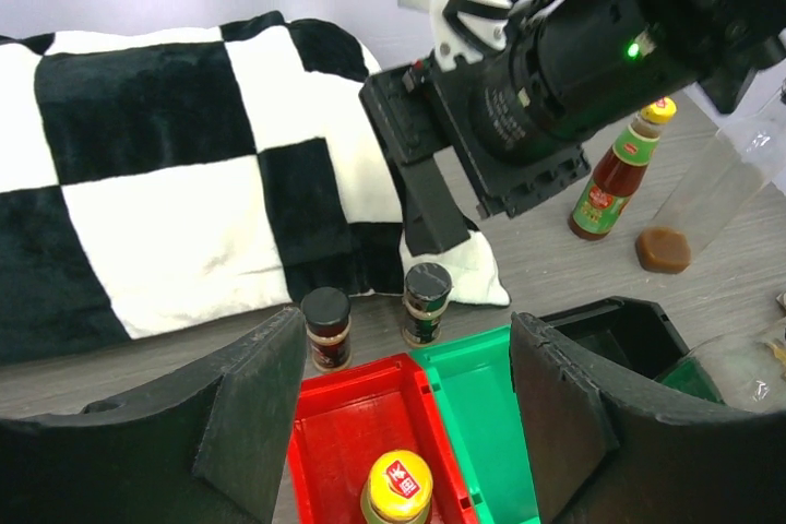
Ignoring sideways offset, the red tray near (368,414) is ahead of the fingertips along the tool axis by 95 mm.
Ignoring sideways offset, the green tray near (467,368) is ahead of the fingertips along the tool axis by 141 mm.
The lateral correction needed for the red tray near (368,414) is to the left.
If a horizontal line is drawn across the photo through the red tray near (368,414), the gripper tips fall above it.
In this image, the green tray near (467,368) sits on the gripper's right.
